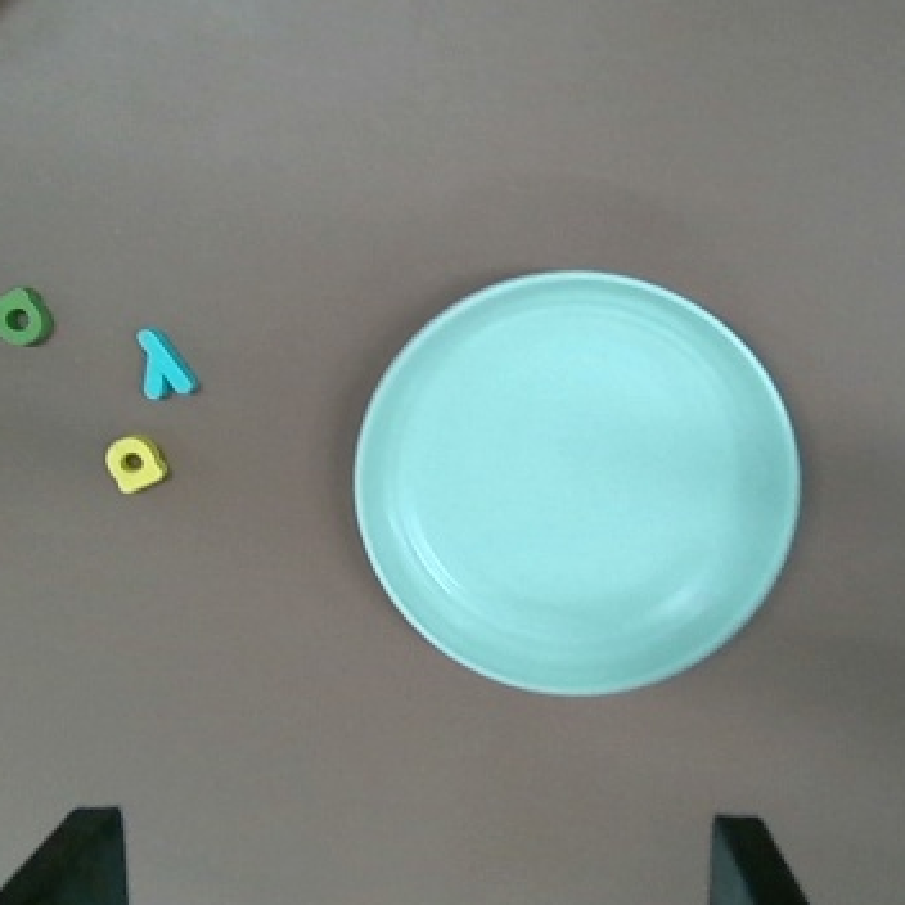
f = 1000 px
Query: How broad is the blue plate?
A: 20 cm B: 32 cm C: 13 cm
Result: A
